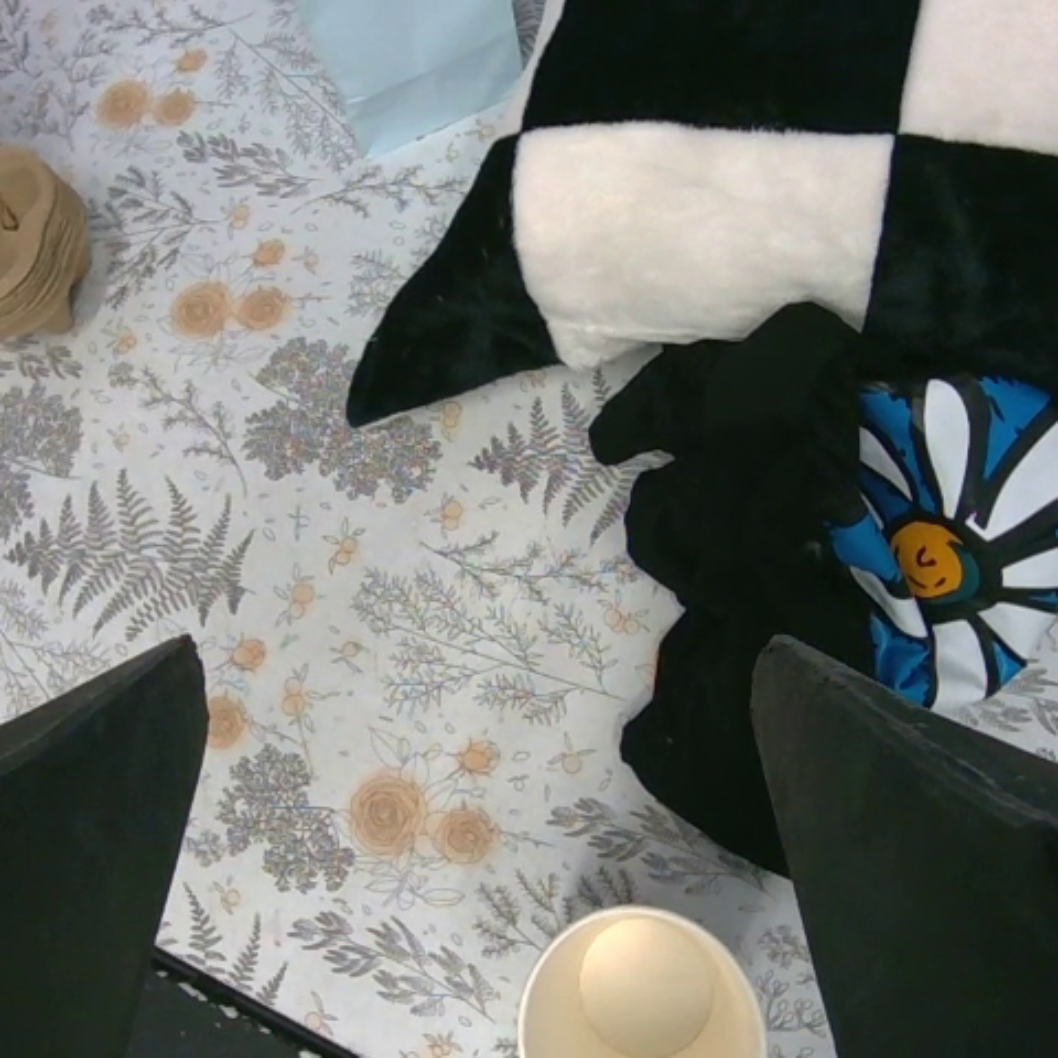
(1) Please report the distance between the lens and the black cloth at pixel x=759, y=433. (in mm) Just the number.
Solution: 407
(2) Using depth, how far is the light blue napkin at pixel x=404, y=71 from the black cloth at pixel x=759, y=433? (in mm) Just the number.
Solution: 308
